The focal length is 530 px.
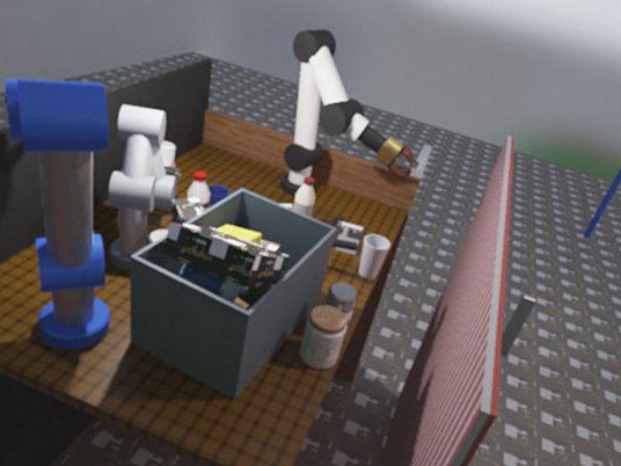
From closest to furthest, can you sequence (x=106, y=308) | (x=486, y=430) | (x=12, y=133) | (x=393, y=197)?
(x=486, y=430) → (x=12, y=133) → (x=106, y=308) → (x=393, y=197)

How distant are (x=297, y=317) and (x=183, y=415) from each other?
341 millimetres

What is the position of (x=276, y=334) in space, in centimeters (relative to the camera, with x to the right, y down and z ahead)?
(-7.2, 21.3, 110.9)

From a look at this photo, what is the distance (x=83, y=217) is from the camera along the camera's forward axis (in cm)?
90.4

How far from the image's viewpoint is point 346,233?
59.85 inches

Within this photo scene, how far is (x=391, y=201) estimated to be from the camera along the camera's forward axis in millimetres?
1848

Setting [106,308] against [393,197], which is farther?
[393,197]

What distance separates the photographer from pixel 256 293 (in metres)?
1.207

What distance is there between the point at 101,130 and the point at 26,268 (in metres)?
0.629

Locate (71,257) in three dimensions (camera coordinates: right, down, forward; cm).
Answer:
(-42.9, 4.5, 95.7)

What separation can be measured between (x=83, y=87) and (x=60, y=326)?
0.519 m

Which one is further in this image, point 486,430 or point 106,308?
point 106,308

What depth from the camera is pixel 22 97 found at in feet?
2.369

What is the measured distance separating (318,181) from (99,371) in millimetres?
1087

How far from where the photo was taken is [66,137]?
75.7 cm

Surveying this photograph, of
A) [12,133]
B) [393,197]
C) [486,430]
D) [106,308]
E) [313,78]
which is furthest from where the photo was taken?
[393,197]

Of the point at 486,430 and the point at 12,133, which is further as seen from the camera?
the point at 12,133

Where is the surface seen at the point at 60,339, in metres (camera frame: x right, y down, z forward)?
(-0.488, 0.207, 1.038)

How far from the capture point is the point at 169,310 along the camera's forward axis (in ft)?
3.291

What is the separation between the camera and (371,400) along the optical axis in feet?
7.334

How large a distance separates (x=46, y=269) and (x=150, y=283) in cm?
18.0

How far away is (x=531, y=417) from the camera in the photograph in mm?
2323

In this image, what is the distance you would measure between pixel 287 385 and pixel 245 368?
123 millimetres
